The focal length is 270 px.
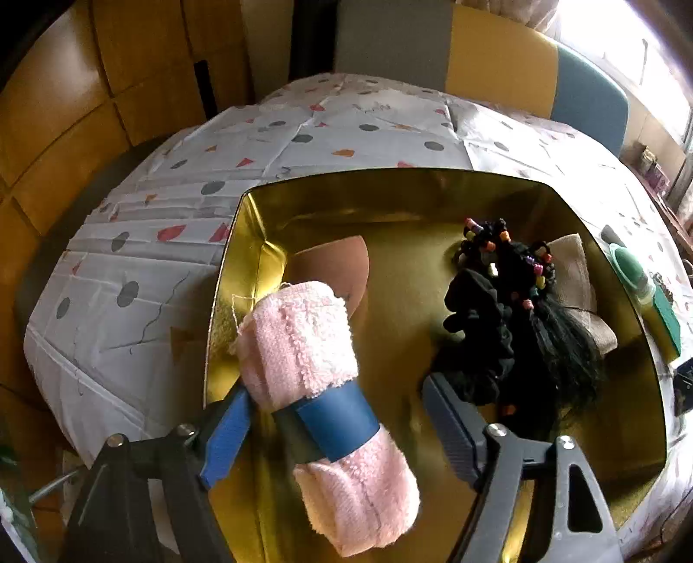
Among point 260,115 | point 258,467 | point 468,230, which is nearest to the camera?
point 258,467

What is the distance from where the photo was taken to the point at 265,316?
0.107m

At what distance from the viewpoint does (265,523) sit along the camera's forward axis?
0.346 ft

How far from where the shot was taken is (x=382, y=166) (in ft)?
0.879

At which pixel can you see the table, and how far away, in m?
[151,242], 0.226 m

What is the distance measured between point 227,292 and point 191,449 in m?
0.089

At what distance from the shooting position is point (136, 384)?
148 mm

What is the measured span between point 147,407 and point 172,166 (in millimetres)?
360

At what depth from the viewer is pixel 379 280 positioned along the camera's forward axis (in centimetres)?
18.8

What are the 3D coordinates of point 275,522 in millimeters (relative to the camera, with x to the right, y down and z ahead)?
(-36, 122, 107)

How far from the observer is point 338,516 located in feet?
0.261

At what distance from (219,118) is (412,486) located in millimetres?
638

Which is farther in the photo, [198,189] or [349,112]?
[349,112]

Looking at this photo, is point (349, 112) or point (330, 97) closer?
point (349, 112)

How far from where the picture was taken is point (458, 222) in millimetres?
217

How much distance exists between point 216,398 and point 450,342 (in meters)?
0.141

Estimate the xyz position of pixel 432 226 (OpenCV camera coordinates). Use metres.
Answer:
(0.080, -0.065, 0.215)

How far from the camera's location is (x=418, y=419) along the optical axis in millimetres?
138
